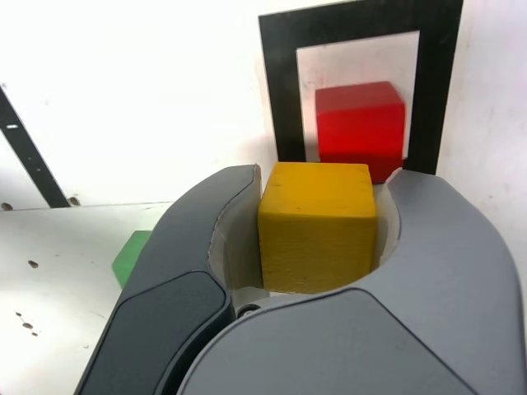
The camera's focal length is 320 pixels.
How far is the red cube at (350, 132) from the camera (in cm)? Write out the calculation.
True span ≈ 4.0 cm
Edges: (316, 134), (405, 131)
Span in pixels = √((405 − 316)² + (134 − 131)²) = 89 px
Depth = focal length × true span / span in pixels = 320 × 4.0 / 89 = 14.4 cm
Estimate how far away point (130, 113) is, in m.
0.202
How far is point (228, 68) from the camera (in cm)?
18.0
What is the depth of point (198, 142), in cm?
20.8
